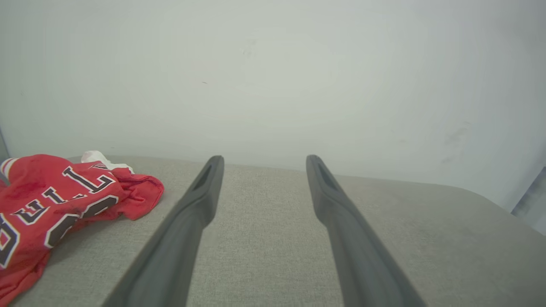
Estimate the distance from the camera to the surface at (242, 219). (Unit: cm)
32.1
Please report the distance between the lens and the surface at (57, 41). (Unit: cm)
50.0
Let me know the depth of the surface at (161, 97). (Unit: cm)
57.4
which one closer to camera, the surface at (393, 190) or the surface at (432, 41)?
surface at (393, 190)
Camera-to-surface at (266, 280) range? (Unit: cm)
23.9
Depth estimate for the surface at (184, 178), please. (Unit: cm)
40.5
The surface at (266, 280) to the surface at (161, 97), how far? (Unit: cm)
53.7
